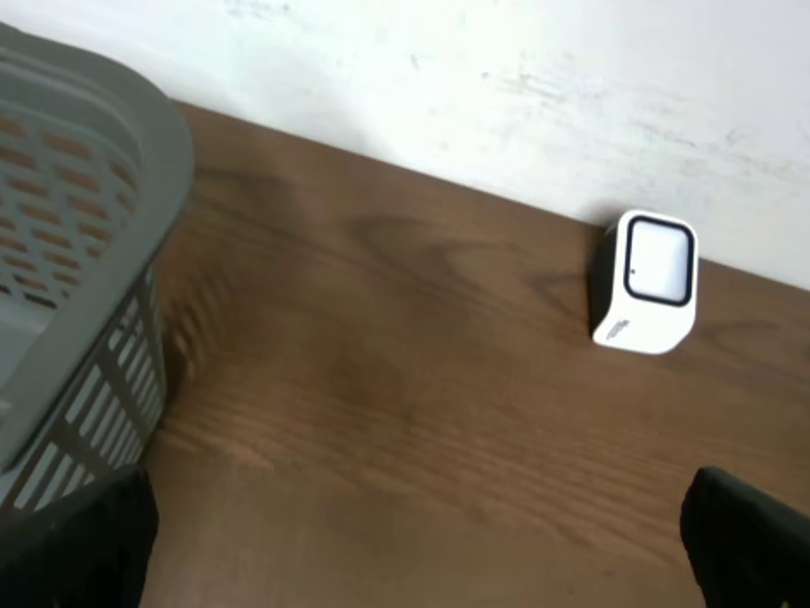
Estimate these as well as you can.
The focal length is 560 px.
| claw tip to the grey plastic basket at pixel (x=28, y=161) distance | 35.8 centimeters |
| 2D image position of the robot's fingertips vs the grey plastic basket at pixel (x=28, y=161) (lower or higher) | lower |
